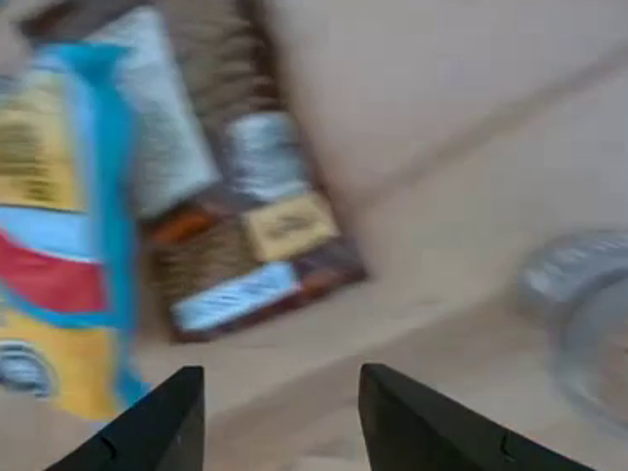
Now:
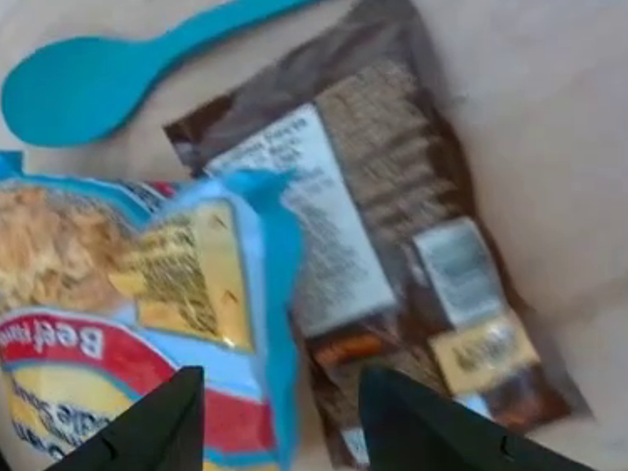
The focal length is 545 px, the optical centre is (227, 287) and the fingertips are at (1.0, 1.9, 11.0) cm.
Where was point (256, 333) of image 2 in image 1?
[89, 199]
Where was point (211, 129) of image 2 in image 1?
[57, 26]
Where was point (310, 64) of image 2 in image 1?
out of view
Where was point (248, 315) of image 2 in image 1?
[82, 182]
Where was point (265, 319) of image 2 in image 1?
[98, 187]
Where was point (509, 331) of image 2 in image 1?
[312, 208]
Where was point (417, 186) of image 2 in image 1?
[240, 80]
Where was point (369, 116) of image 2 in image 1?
[198, 17]
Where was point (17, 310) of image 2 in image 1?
out of view
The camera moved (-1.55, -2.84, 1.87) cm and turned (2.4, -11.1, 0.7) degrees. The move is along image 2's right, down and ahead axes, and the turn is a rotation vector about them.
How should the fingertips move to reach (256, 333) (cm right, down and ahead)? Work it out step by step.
In image 1: (89, 199)
Lens distortion: small
With the camera's turn undone = (89, 199) rotated by (-2.4, 11.1, -0.7) degrees = (197, 226)
Shift in y = 226 − 333 = -107 px
Pixels from centre = 226 − 287 = -61 px
Depth = (focal length × move down − pixels from centre × move ahead) / shift = (545 × (-2.84) − (-61) × 1.87) / (-107) = (-1547.8 − (-114.07)) / (-107) = -1433.73 / (-107) = 13.4 cm
Right of the camera = (x − centre x) × depth / focal length = (256 − 227) × 13.4 / 545 = 0.7 cm
Down from the camera = (y − centre y) × depth / focal length = (333 − 287) × 13.4 / 545 = 1.1 cm
From the fingertips = (right, down, depth) − fingertips = (0.7, 1.1, 13.4) − (1.0, 1.9, 11.0) = (-0.3, -0.8, 2.4) cm
If I closed now, would that point be between the fingertips? no
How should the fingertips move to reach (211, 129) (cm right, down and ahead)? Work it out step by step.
In image 1: (57, 26)
Lens distortion: small
With the camera's turn undone = (57, 26) rotated by (-2.4, 11.1, -0.7) degrees = (167, 65)
Shift in y = 65 − 129 = -64 px
Pixels from centre = 65 − 287 = -222 px
Depth = (focal length × move down − pixels from centre × move ahead) / shift = (545 × (-2.84) − (-222) × 1.87) / (-64) = (-1547.8 − (-415.14)) / (-64) = -1132.66 / (-64) = 17.7 cm
Right of the camera = (x − centre x) × depth / focal length = (211 − 227) × 17.7 / 545 = -0.5 cm
Down from the camera = (y − centre y) × depth / focal length = (129 − 287) × 17.7 / 545 = -5.1 cm
From the fingertips = (right, down, depth) − fingertips = (-0.5, -5.1, 17.7) − (1.0, 1.9, 11.0) = (-1.5, -7.0, 6.7) cm
If I closed now, would that point be between the fingertips? no
